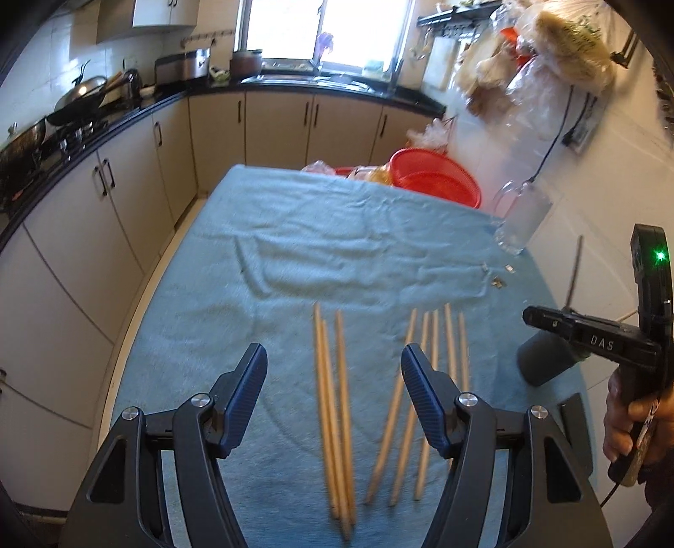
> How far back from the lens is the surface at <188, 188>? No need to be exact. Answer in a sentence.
The distance between the lens and the surface at <188, 188> is 1373 millimeters.
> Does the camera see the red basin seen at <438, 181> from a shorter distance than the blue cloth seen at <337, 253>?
no
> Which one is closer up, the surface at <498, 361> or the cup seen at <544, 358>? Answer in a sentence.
From the camera's viewpoint, the closer of the surface at <498, 361> and the cup seen at <544, 358> is the cup seen at <544, 358>.
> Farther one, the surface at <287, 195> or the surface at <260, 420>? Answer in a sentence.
Of the surface at <287, 195> and the surface at <260, 420>, the more distant from the viewpoint is the surface at <287, 195>.
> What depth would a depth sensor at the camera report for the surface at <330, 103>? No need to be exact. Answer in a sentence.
The surface at <330, 103> sits 1121 millimeters from the camera.
